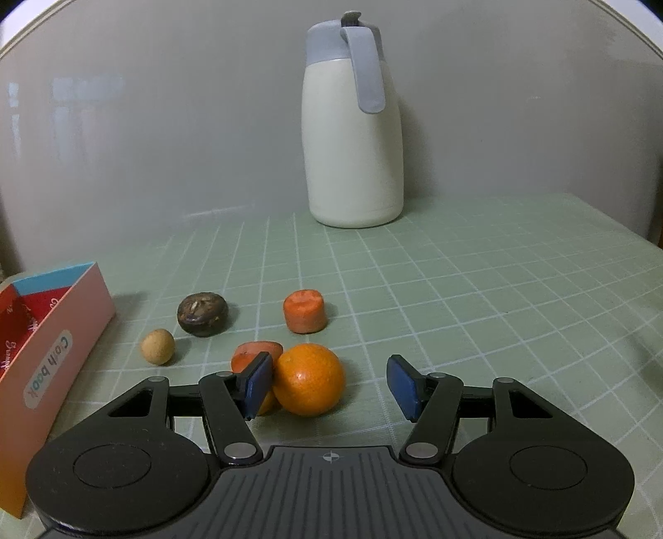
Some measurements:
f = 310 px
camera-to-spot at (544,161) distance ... 0.476 meters.
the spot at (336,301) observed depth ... 0.254 meters.
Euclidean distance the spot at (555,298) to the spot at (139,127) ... 0.604 meters.
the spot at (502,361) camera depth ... 0.177 meters.
